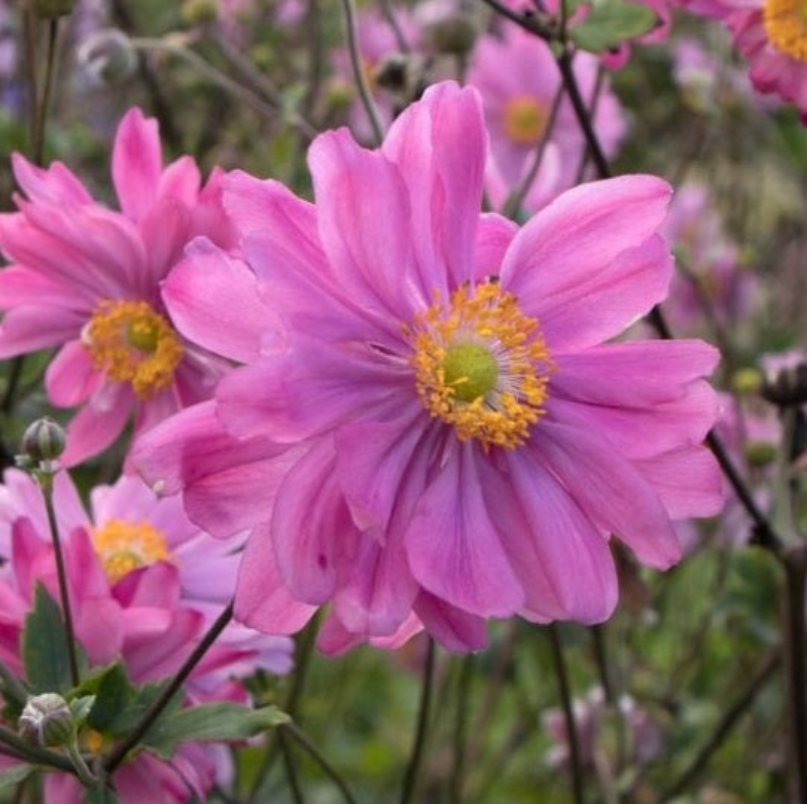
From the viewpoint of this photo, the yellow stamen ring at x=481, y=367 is 29.7 centimeters away.
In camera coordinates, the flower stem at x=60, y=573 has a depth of 29.8 centimeters.
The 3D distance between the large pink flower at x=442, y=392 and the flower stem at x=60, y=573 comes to 5.0 centimeters.
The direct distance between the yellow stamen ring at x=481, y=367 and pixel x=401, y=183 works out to 2.5 centimeters.
